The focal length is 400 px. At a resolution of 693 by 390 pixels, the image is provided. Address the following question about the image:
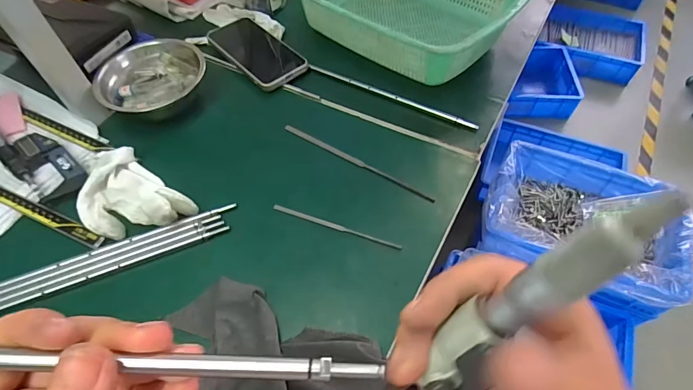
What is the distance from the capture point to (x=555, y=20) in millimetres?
1498

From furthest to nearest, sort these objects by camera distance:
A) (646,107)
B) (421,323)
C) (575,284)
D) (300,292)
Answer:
(646,107)
(300,292)
(421,323)
(575,284)

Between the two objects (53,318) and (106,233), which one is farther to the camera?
(106,233)

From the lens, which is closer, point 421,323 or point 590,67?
point 421,323

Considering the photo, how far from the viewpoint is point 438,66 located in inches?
18.24

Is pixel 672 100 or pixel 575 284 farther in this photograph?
pixel 672 100

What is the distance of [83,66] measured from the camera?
470 mm

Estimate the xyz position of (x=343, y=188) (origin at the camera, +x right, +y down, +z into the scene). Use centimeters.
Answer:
(-0.3, -0.7, 42.5)

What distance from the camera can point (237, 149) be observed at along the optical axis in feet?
1.538

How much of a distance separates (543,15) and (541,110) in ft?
2.782

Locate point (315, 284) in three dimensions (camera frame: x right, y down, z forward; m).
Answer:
(-0.030, 0.084, 0.375)

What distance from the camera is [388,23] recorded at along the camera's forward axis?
587mm

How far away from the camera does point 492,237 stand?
2.832 feet

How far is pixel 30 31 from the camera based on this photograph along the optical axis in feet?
1.293

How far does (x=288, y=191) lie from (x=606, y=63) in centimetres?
142.4

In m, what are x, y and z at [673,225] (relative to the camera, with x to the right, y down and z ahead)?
(0.682, 0.063, 0.834)

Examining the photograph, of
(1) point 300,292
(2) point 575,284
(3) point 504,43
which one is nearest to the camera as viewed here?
(2) point 575,284

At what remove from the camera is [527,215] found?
95.9 centimetres

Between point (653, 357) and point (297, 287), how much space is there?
164.9 cm

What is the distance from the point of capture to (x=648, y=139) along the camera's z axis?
1294mm

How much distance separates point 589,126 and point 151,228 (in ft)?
4.984

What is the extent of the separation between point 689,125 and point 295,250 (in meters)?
1.528

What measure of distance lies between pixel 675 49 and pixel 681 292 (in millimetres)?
1611
